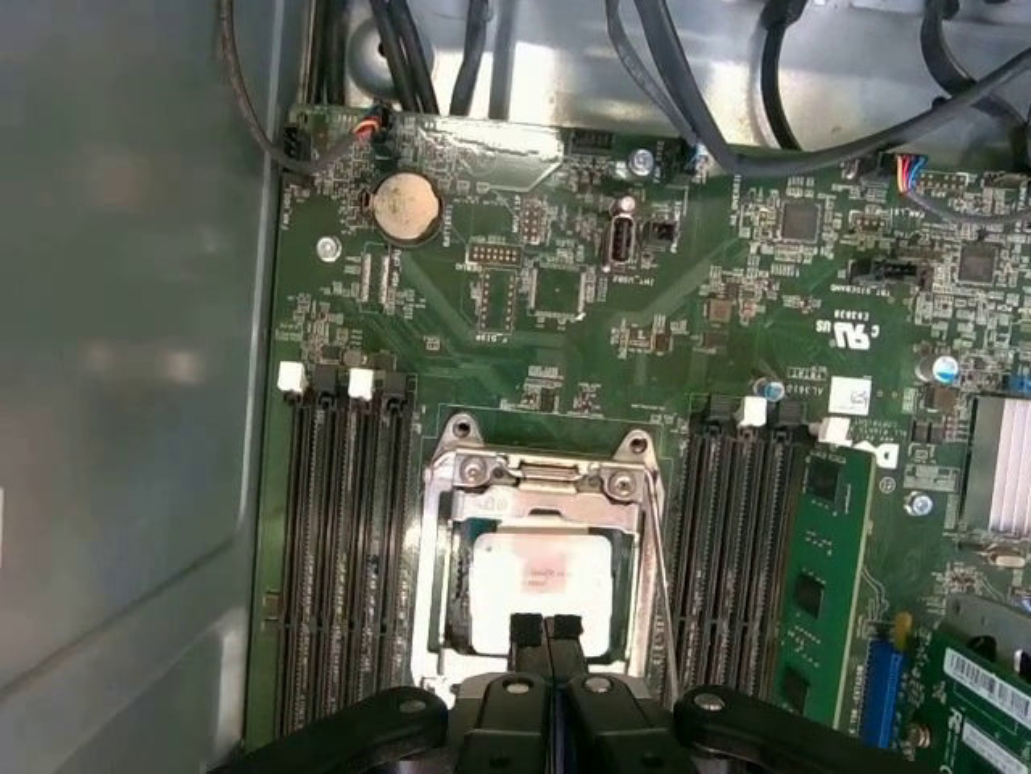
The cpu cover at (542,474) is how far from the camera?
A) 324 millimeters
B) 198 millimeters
B) 198 millimeters

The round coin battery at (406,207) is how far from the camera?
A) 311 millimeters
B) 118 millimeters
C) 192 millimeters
C) 192 millimeters

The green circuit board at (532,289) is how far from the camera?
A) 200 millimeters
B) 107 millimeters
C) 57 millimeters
A) 200 millimeters

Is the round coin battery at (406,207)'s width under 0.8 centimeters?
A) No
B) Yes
A) No

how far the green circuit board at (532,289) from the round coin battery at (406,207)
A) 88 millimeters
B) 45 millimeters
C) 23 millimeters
B) 45 millimeters

